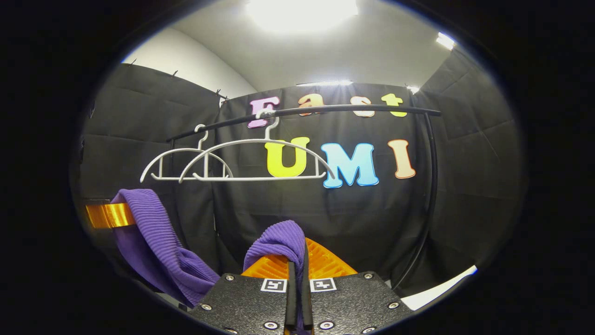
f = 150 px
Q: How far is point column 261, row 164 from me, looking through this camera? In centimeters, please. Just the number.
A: 100.3
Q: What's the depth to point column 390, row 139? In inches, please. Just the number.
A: 33.2
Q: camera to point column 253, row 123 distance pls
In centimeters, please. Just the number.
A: 109.7
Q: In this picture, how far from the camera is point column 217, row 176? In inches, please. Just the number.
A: 40.3
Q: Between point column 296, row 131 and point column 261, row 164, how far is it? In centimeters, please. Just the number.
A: 34.8
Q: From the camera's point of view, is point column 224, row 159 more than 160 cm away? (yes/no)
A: no
